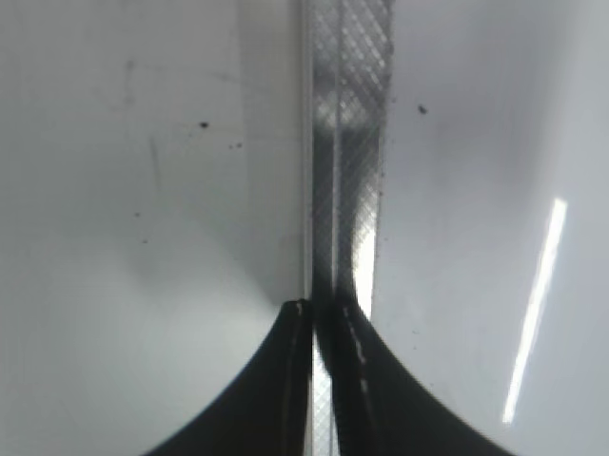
| distance between the spot at (464, 330) and the spot at (230, 141) (centimetres) | 8.0 |
| camera-to-spot at (159, 218) distance (centimetres) | 10.7 |
| Euclidean distance the spot at (295, 200) to the spot at (159, 218) (centimetres) | 3.1 |
| lens-to-spot at (464, 330) distance (centimetres) | 12.8 |
| the spot at (230, 141) depth estimate (centimetres) | 10.2 |
